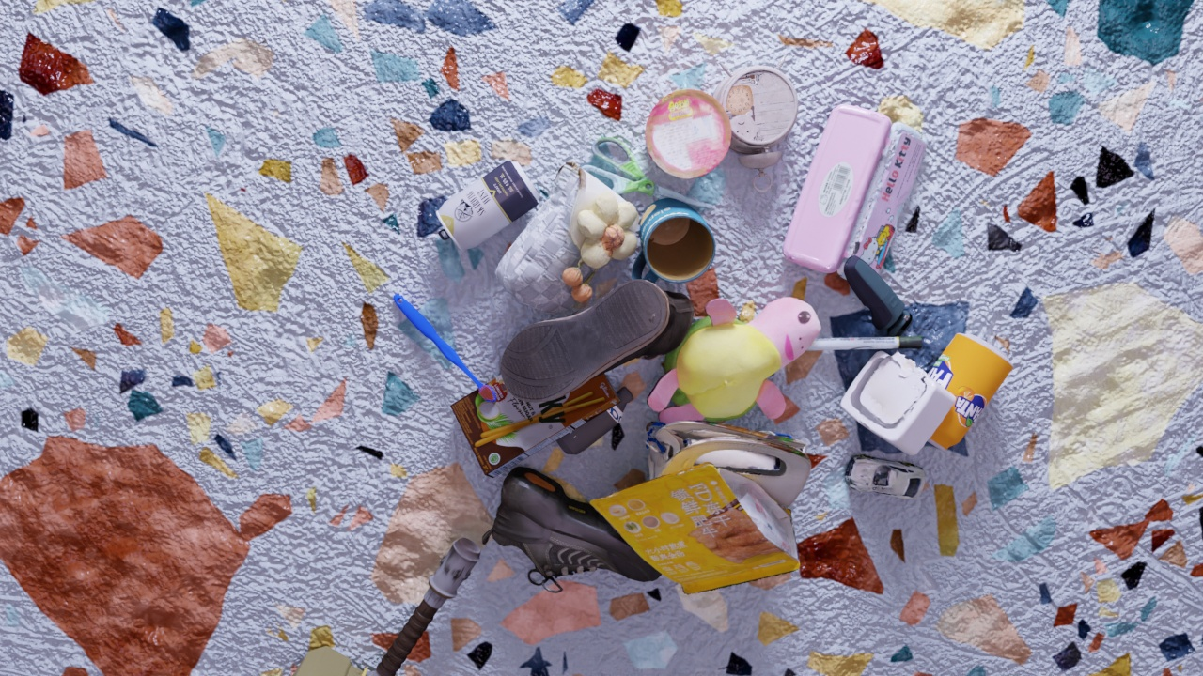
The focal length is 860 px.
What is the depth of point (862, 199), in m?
1.020
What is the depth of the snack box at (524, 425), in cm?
106.8
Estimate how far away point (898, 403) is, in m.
1.032
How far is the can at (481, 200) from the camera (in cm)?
103.0
